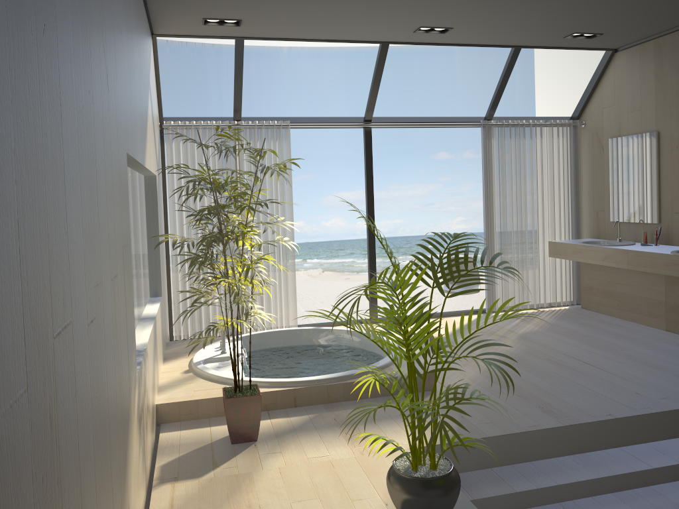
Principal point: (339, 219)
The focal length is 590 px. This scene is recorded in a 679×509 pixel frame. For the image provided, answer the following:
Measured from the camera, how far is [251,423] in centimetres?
322

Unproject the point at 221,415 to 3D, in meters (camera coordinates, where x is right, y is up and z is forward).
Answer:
(-0.73, -1.21, 3.64)

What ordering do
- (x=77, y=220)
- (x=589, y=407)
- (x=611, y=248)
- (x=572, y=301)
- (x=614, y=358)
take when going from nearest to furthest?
1. (x=77, y=220)
2. (x=589, y=407)
3. (x=614, y=358)
4. (x=611, y=248)
5. (x=572, y=301)

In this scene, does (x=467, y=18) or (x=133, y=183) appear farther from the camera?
(x=467, y=18)

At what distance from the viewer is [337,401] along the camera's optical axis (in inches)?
150

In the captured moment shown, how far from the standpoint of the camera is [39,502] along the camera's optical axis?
959 mm

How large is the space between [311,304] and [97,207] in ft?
49.2

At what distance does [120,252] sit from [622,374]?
362cm

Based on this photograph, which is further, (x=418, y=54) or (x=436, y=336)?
(x=418, y=54)

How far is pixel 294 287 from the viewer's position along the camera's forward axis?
19.1ft

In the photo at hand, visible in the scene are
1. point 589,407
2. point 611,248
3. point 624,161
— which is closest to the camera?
point 589,407

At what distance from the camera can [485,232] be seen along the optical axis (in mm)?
6300

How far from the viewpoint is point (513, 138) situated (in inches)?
251

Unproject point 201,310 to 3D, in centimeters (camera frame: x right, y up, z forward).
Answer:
(-131, -87, 560)

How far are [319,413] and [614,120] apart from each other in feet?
14.7

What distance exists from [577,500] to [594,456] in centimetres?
37

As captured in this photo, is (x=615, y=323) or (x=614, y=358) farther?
(x=615, y=323)

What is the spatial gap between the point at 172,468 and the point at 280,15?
10.7ft

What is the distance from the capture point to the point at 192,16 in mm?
4499

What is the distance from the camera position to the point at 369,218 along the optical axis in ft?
20.1

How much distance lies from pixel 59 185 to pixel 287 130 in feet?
15.2

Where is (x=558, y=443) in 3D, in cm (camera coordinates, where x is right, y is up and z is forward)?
(123, -126, 329)

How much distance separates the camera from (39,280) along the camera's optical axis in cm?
102
